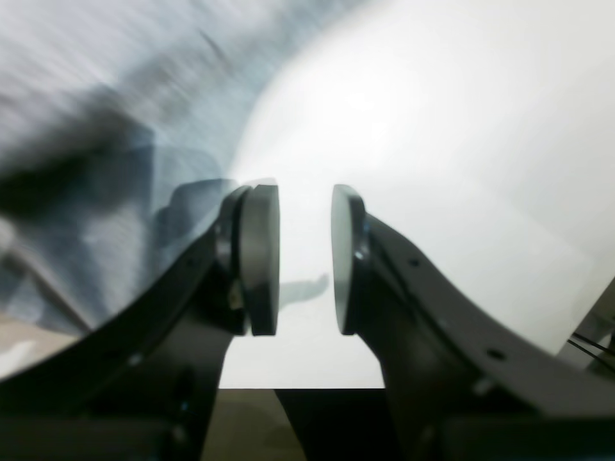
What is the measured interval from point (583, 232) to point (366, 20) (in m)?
0.258

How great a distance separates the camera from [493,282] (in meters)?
0.254

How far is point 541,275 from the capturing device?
0.910 feet

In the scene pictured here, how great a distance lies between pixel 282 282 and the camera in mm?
179

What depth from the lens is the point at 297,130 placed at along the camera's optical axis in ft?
0.480

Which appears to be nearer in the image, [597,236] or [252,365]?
[252,365]

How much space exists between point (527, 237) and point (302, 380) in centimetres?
18.7

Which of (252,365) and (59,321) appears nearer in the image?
(59,321)

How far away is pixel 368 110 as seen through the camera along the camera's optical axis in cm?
15.4

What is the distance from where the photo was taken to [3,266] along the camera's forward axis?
127 mm

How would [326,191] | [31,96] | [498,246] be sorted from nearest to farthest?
[31,96] < [326,191] < [498,246]

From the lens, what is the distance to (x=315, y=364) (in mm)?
218

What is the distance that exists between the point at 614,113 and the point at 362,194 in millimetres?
193

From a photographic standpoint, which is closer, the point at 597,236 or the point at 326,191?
the point at 326,191

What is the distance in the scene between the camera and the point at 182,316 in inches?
2.67

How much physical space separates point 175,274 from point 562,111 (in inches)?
9.24

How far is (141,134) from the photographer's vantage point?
0.410 ft

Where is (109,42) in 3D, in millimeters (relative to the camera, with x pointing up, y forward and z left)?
(58, 111, 61)

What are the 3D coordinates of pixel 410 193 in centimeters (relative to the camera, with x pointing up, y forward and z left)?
(2.0, 18.5, -5.5)

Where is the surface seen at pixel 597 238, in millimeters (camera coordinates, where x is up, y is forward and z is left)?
(-7, 290, -251)

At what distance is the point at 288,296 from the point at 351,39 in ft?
0.402

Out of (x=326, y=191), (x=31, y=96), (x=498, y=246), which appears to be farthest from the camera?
(x=498, y=246)
